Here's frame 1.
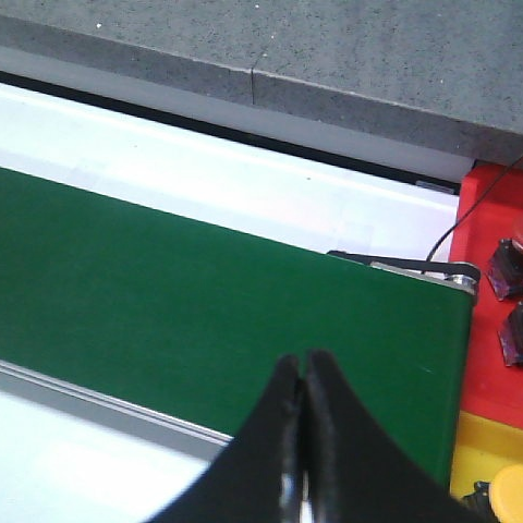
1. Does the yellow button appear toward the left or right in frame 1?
right
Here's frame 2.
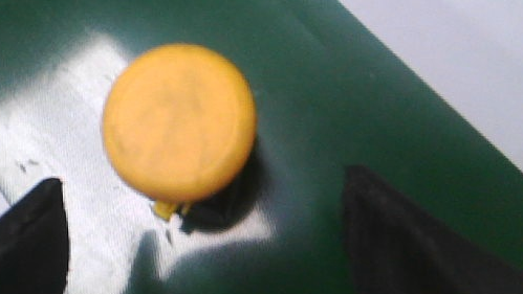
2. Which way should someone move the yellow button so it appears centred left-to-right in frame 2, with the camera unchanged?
right
